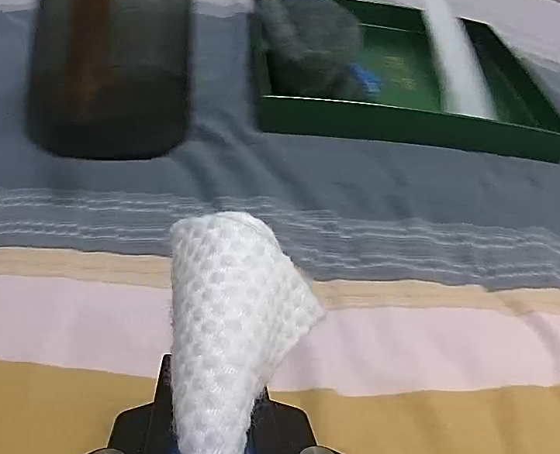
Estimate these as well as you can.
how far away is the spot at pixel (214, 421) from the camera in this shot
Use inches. 3.5
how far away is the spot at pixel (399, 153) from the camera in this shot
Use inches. 16.4
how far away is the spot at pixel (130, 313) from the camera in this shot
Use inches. 11.0
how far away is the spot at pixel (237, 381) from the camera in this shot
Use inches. 3.8
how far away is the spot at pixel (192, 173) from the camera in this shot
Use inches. 14.6
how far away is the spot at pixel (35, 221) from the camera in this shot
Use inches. 12.6
